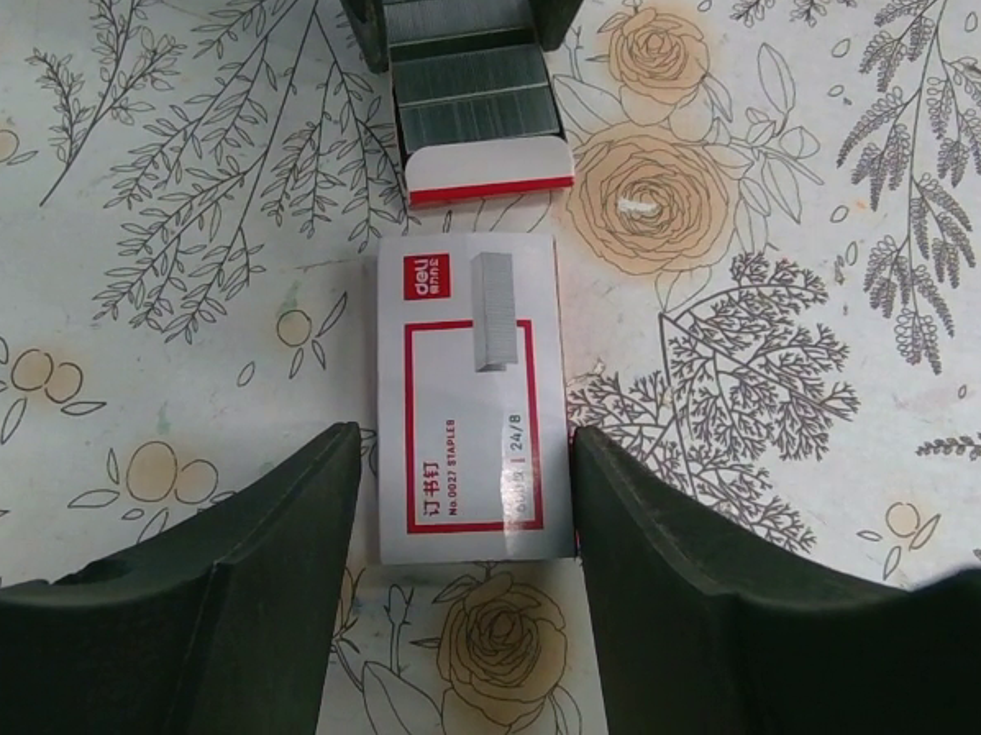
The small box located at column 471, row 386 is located 1.2 cm from the end effector's fingertips.
